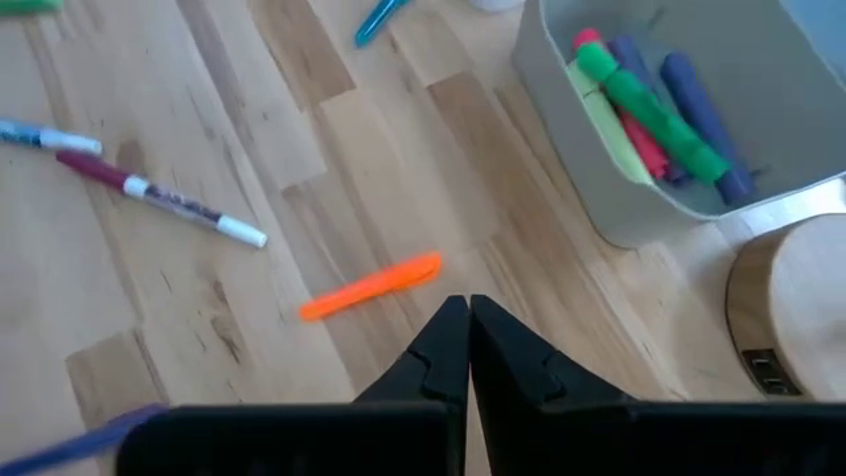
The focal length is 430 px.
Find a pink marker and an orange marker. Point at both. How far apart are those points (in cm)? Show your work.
Pink marker: pixel (83, 163), depth: about 25.9 cm
Orange marker: pixel (415, 271), depth: about 25.9 cm
Difference in the image plane: about 21.2 cm
Depth difference = 25.9 - 25.9 = 0.0 cm
Distance = sqrt(difference in the image plane^2 + depth difference^2) = sqrt(21.2^2 + 0.0^2) = 21.2 cm
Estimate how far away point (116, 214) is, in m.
0.258
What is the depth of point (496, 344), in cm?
7.7
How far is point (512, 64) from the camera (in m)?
0.322
